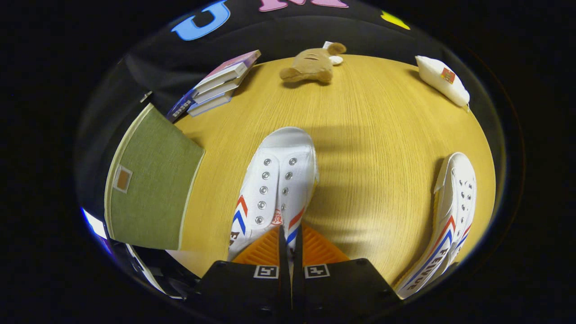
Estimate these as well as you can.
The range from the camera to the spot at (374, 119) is 20.8 cm.
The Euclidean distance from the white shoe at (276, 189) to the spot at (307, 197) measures 3.3 cm.
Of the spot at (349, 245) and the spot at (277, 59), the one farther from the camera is the spot at (277, 59).
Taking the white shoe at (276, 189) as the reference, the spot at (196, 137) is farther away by 18.4 cm.
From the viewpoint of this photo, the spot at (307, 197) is 13.3 cm away.
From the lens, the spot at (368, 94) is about 24.1 cm away.
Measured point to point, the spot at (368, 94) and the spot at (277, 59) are 51.5 cm apart.
